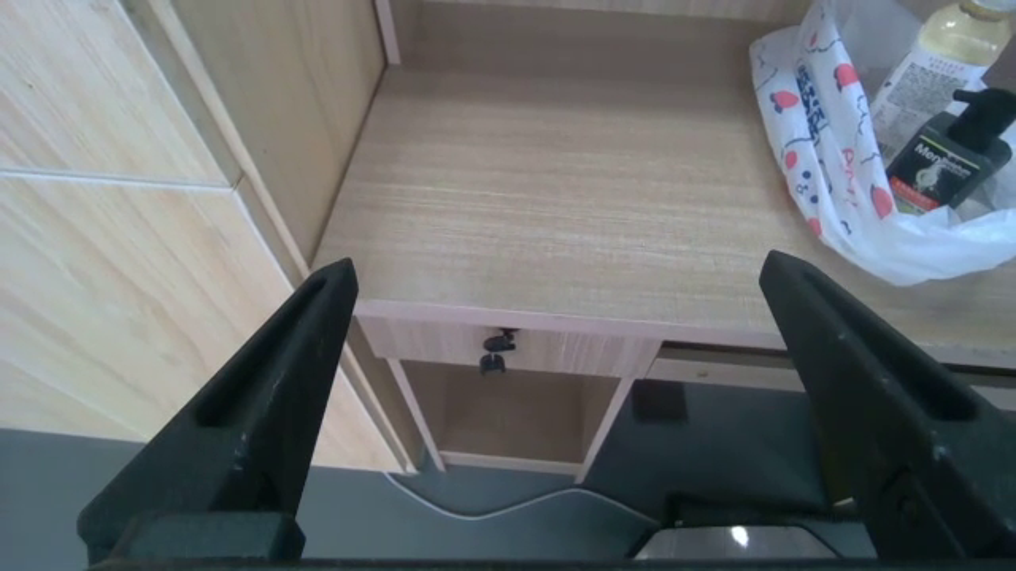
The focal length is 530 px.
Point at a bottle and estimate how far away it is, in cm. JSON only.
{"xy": [954, 153], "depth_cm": 39.4}
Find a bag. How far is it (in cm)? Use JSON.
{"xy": [912, 248], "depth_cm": 38.0}
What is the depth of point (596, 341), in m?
0.467
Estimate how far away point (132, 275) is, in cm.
43.7
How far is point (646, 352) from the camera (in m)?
0.482
